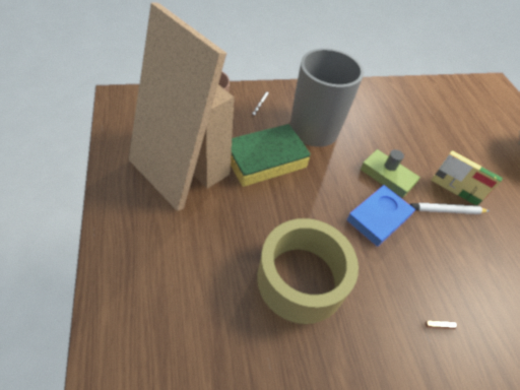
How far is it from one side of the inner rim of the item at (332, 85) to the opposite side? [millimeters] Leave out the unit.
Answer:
74
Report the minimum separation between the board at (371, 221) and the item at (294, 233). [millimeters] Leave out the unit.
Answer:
53
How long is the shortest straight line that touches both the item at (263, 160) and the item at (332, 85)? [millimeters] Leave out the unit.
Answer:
10
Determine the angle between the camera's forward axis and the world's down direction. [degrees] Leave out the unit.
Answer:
37
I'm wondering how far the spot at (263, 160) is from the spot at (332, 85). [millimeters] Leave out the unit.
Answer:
126
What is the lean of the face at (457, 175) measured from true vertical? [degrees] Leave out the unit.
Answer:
0
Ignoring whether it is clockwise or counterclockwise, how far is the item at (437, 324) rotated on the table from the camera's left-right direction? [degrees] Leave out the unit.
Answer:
1
